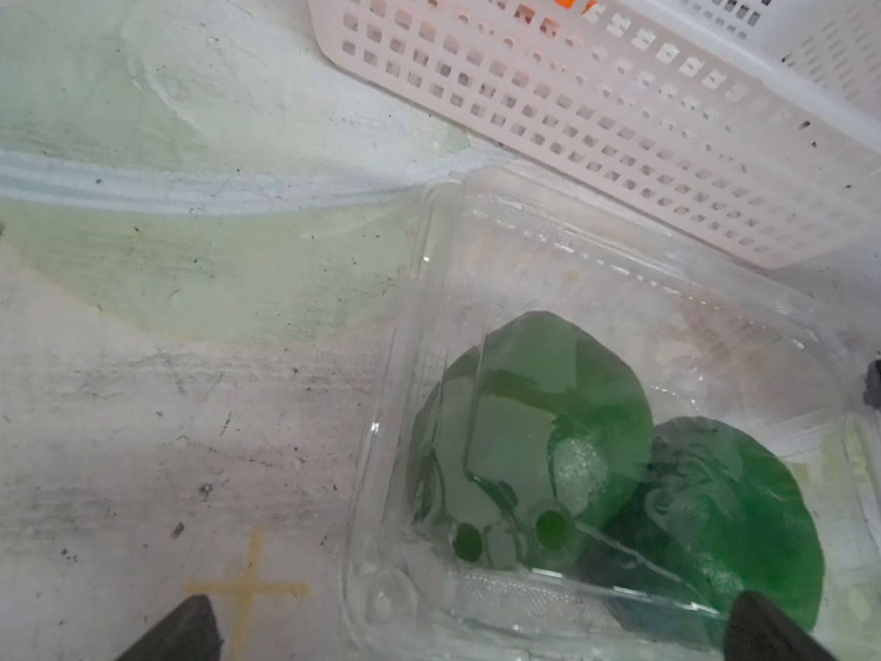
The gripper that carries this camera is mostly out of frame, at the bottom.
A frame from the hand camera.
Is the white perforated basket near (637, 85) located on the left relative to the gripper in this image? Answer yes or no. Answer: no
camera to the white perforated basket near (637, 85) distance pls Answer: The depth is 206 mm.
